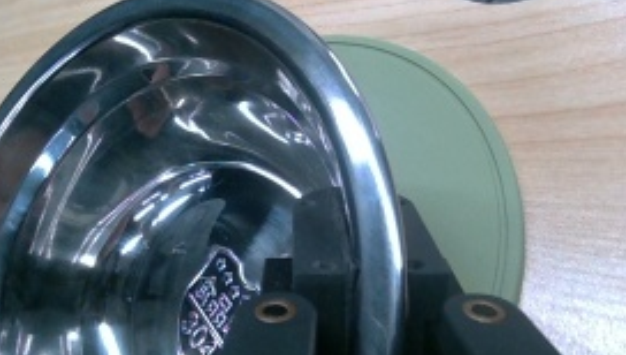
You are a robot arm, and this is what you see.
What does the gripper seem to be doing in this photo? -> Holding a bowl by its rim
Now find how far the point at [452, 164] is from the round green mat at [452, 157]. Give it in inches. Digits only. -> 0.1
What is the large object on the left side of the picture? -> A shiny metal bowl
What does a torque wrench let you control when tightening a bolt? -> The tightening torque
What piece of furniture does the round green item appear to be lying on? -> Table
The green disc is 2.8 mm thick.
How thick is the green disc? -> 2.8 mm
